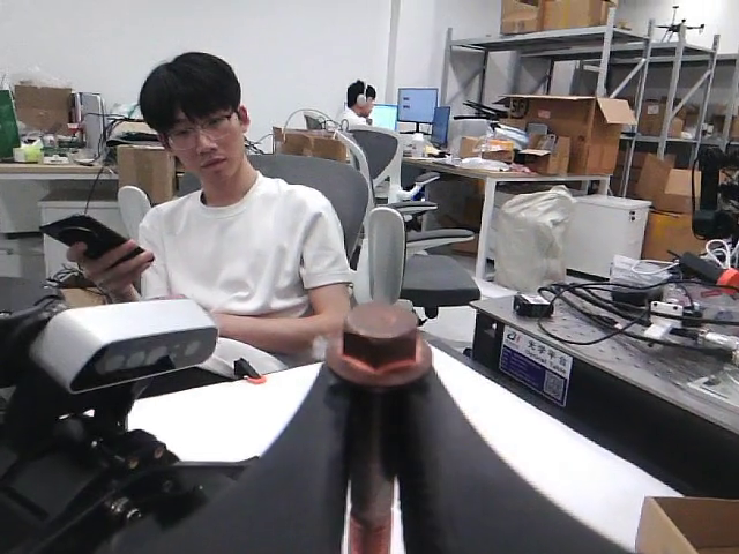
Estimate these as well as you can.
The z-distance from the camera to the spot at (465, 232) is 2.0 metres.
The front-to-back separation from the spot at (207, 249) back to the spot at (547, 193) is 2.1 metres.
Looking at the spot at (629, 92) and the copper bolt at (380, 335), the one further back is the spot at (629, 92).
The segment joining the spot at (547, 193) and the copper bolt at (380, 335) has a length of 3.3 metres.
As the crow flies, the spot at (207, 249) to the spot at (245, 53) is 3.0 metres.
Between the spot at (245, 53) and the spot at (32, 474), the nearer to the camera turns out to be the spot at (32, 474).
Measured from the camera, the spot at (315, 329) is 1.1 metres away.
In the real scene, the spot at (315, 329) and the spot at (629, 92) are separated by 4.1 metres, point to point.
